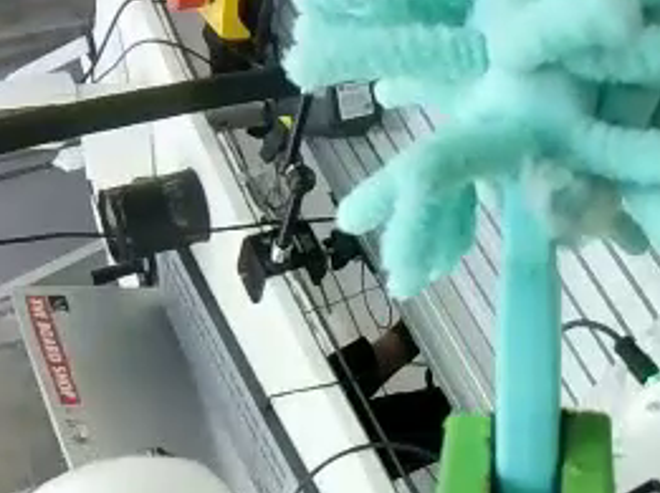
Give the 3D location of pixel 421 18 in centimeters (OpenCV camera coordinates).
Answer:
(1.2, -3.2, 12.5)

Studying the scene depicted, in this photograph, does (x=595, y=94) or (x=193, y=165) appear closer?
(x=595, y=94)

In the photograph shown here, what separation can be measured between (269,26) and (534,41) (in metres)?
0.832

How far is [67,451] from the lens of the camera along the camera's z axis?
93.8 centimetres

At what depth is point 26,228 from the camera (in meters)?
3.330

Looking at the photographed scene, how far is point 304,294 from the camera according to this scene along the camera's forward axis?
2.715 feet

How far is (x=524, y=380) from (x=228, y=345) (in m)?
0.842

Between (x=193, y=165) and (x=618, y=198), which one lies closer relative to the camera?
(x=618, y=198)

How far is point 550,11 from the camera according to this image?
110 millimetres

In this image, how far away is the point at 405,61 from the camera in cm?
12.4

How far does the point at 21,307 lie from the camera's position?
102.5 centimetres

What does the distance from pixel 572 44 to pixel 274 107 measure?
794mm

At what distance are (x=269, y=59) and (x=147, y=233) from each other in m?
0.221

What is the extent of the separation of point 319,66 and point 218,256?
830mm

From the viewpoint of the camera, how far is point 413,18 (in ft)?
0.412

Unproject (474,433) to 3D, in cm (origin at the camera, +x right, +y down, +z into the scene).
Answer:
(2.2, 2.9, 13.8)

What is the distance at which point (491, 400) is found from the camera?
0.732m

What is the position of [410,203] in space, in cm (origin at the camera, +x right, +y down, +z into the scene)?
(1.1, -0.6, 12.4)

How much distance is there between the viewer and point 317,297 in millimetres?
830

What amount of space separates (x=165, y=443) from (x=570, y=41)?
0.966 m
